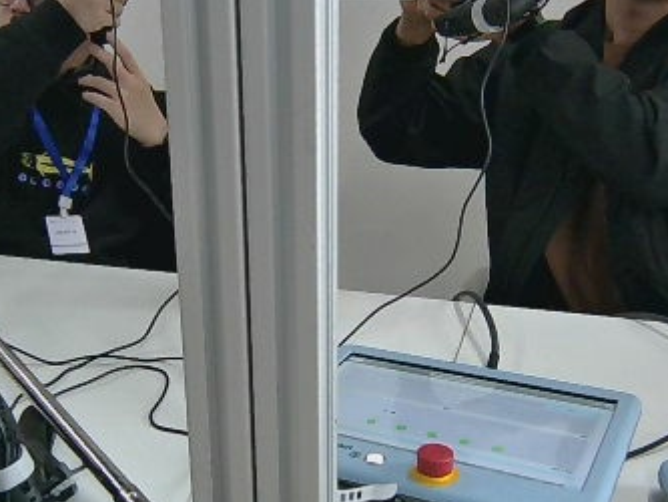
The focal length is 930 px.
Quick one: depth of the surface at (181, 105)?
35.6 centimetres.

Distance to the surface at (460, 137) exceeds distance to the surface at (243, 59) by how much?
111.6 centimetres.

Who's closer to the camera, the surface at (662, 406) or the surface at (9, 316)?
The surface at (662, 406).

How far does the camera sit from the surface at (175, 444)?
82.9 centimetres.

